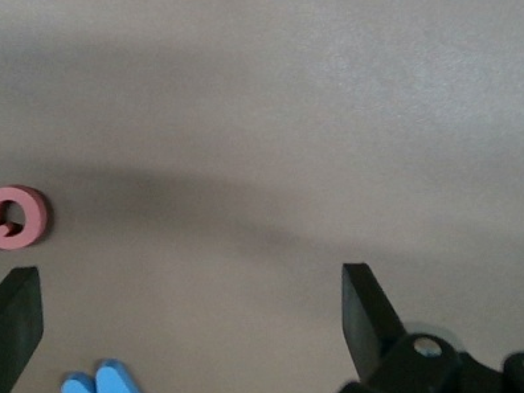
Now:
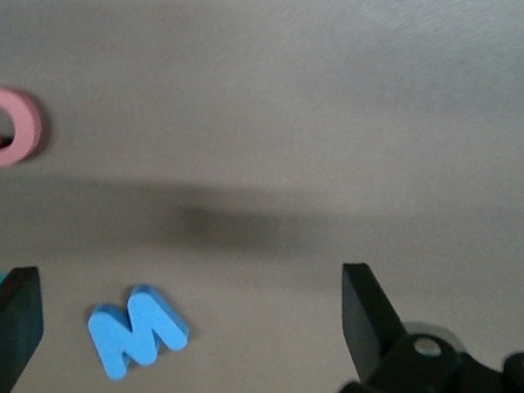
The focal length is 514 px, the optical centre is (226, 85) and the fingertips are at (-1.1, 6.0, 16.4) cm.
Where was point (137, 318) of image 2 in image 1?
[102, 389]
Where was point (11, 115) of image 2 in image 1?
[23, 208]
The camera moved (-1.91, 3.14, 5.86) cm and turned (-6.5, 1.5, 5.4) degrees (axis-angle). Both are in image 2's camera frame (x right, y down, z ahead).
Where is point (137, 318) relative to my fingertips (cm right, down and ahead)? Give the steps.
Match in image 1: (102, 389)
Lens distortion: small
Without the rotation = (102, 389) rotated by (6.5, -1.5, -5.4) degrees = (120, 327)
Disparity in x = 120 - 137 = -17 px
Pixels from centre = 120 - 226 = -106 px
Depth = (focal length * move right - pixels from centre * move ahead) / disparity = (514 * (-1.91) - (-106) * 5.86) / (-17) = (-981.74 - (-621.16)) / (-17) = -360.58 / (-17) = 21.2 cm
Right of the camera = (x - centre x) * depth / focal length = (137 - 226) * 21.2 / 514 = -3.7 cm
Down from the camera = (y - centre y) * depth / focal length = (318 - 85) * 21.2 / 514 = 9.6 cm
Offset = (right, down, depth) - fingertips = (-3.7, 9.6, 21.2) - (-1.1, 6.0, 16.4) = (-2.6, 3.6, 4.8) cm
Between the fingers? no
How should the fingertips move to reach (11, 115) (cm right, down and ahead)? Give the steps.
Match in image 1: (23, 208)
Lens distortion: small
Without the rotation = (23, 208) rotated by (6.5, -1.5, -5.4) degrees = (22, 168)
Disparity in y = 168 - 115 = 53 px
Pixels from centre = 168 - 85 = 83 px
Depth = (focal length * move down - pixels from centre * move ahead) / disparity = (514 * 3.14 - 83 * 5.86) / 53 = (1613.96 - 486.38) / 53 = 1127.58 / 53 = 21.3 cm
Right of the camera = (x - centre x) * depth / focal length = (11 - 226) * 21.3 / 514 = -8.9 cm
Down from the camera = (y - centre y) * depth / focal length = (115 - 85) * 21.3 / 514 = 1.2 cm
Offset = (right, down, depth) - fingertips = (-8.9, 1.2, 21.3) - (-1.1, 6.0, 16.4) = (-7.8, -4.8, 4.9) cm
Between the fingers? no
